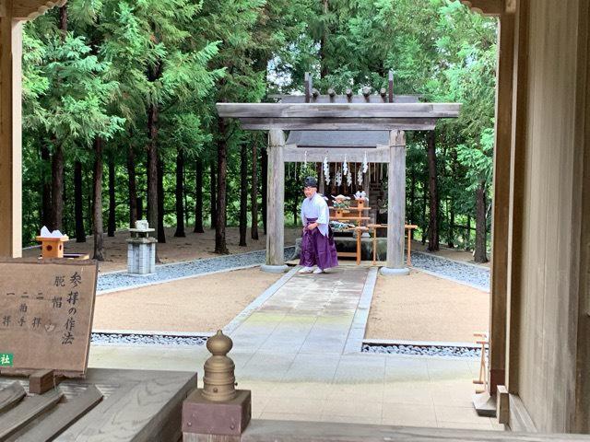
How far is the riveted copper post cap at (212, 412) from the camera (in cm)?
203.1
